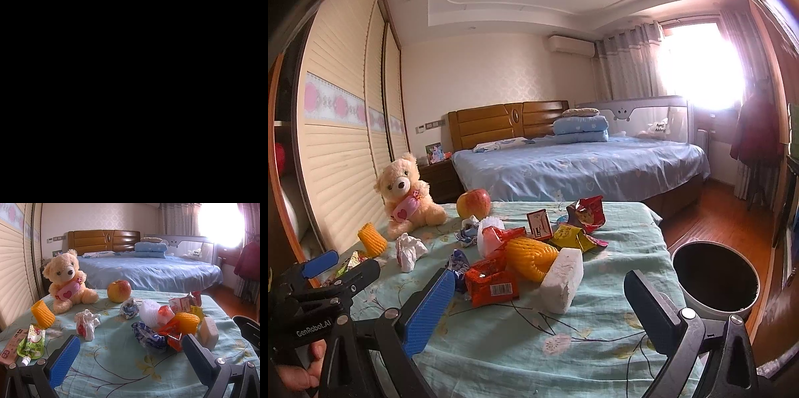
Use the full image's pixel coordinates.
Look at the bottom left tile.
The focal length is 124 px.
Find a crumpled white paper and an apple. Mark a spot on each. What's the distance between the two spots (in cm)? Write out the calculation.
Crumpled white paper: at (87, 324), depth ≈ 31.1 cm
Apple: at (119, 291), depth ≈ 48.3 cm
Gap in the image plane ≈ 12.1 cm
Depth gap = 48.3 - 31.1 = 17.2 cm
Distance = sqrt(gap in the image plane^2 + depth gap^2) = sqrt(12.1^2 + 17.2^2) = 21.0 cm
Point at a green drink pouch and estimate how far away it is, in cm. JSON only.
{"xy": [31, 343], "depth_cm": 22.0}
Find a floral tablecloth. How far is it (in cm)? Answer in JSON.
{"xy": [122, 379], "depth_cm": 20.3}
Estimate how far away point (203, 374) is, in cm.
6.6
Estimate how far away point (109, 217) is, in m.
2.327
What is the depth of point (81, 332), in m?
0.308
